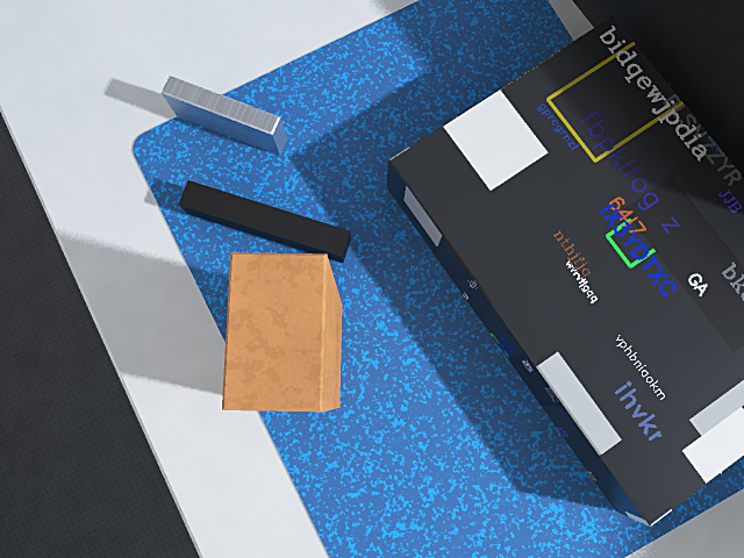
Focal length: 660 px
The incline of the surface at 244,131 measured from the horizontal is 90°.
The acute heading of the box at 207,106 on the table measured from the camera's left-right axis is 22°.
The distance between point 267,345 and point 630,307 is 16 cm.
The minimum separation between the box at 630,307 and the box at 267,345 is 5 cm.
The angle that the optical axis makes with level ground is 80°.
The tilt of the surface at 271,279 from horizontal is 0°.
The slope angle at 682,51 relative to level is 90°.
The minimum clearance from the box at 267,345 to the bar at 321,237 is 2 cm.
